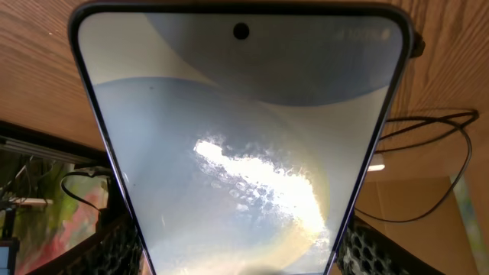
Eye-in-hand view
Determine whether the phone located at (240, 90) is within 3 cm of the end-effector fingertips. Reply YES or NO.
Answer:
NO
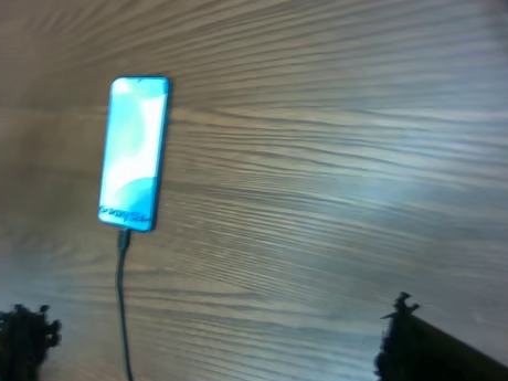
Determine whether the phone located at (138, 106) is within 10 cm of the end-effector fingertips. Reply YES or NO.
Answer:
NO
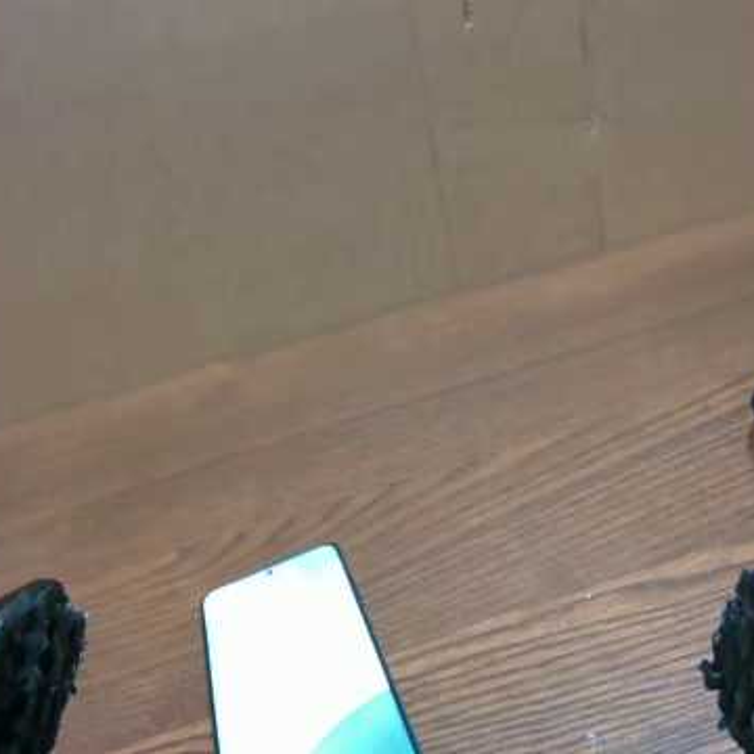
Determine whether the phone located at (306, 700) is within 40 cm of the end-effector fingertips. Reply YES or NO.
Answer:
YES
